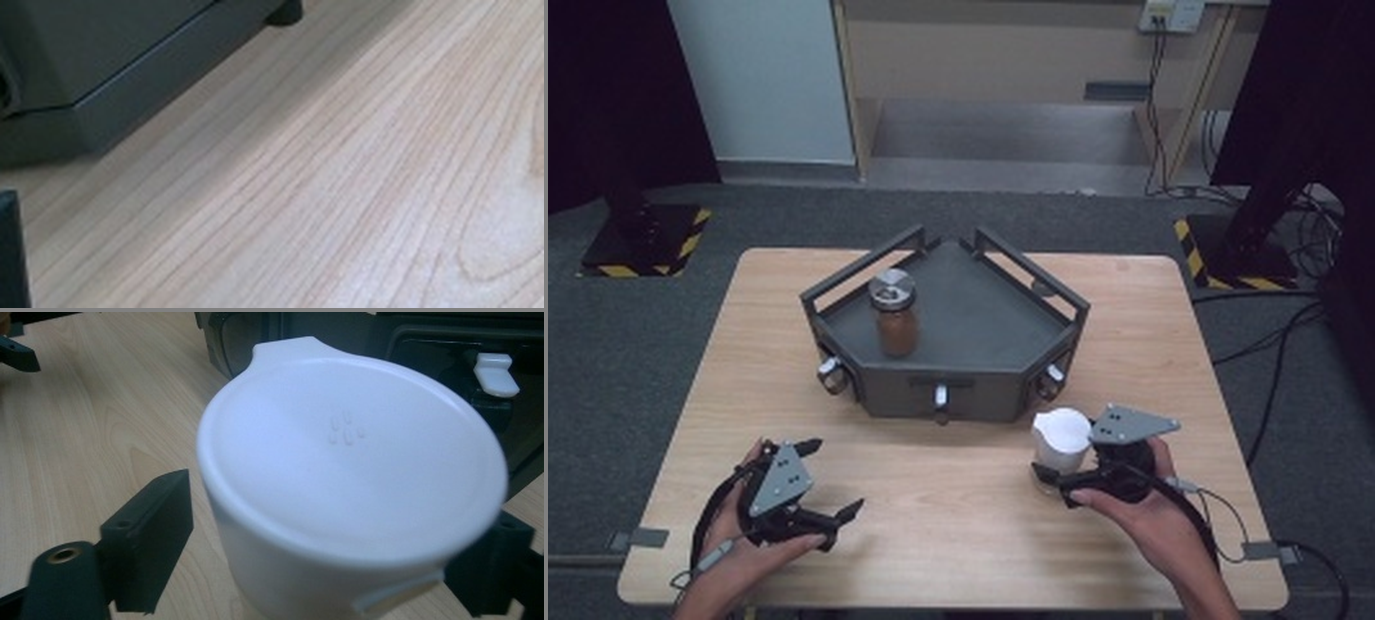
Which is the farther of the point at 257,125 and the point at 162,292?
the point at 257,125

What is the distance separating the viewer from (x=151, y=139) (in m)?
0.227

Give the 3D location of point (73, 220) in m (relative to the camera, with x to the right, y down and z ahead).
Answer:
(-0.065, 0.022, 0.201)

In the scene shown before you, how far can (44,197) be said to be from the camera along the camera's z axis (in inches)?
8.26

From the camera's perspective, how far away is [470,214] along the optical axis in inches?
7.22

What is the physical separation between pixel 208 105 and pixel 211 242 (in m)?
0.070

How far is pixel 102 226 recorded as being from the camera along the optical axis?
19.7cm

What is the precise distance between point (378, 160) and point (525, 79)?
67mm

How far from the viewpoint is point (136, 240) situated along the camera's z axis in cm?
19.0

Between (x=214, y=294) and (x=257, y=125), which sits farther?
(x=257, y=125)

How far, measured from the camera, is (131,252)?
0.187 m

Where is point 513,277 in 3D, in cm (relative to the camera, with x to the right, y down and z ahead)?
(6.3, 3.2, 16.5)

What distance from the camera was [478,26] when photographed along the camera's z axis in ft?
0.848

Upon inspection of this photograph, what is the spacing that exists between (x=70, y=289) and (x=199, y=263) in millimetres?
38

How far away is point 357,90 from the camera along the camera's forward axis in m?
0.236

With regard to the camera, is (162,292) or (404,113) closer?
(162,292)

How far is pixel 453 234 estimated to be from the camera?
178mm

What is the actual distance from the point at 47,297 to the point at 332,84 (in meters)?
0.128

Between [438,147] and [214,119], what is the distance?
0.081 m

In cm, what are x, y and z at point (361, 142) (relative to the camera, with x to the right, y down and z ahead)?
(3.0, -0.4, 21.3)
